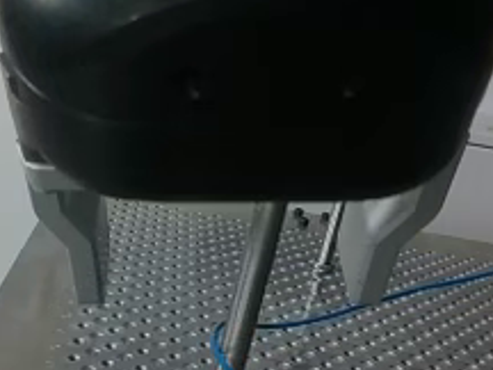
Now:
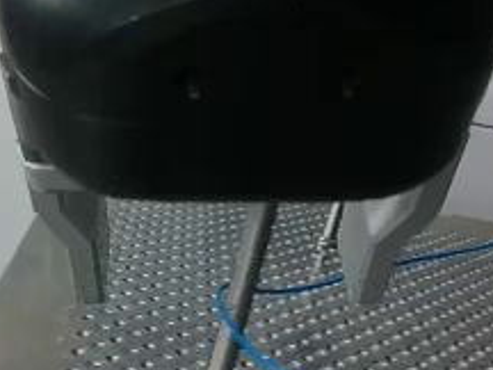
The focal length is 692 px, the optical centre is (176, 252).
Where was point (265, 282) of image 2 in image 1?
[262, 312]
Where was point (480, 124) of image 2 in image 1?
[471, 143]
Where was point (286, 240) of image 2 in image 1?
[280, 268]
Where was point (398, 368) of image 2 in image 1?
out of view
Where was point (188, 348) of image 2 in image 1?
out of view
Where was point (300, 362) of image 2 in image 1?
out of view
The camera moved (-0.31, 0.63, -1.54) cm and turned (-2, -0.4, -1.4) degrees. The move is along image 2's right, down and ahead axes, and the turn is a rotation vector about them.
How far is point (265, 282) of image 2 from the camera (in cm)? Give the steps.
Same point in image 1: (262, 312)
Lens distortion: small
Corrected for the turn = (262, 312) rotated by (2, 0.4, 1.4) degrees = (265, 290)
Parallax in y = 290 − 282 = 8 px, too small to triangulate
Estimated depth ≈ 52.6 cm
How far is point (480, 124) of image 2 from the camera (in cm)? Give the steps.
Same point in image 1: (471, 143)
Lens distortion: small
Corrected for the turn = (471, 143) rotated by (2, 0.4, 1.4) degrees = (481, 125)
Parallax in x = 481 − 480 = 1 px, too small to triangulate
Estimated depth ≈ 118.5 cm
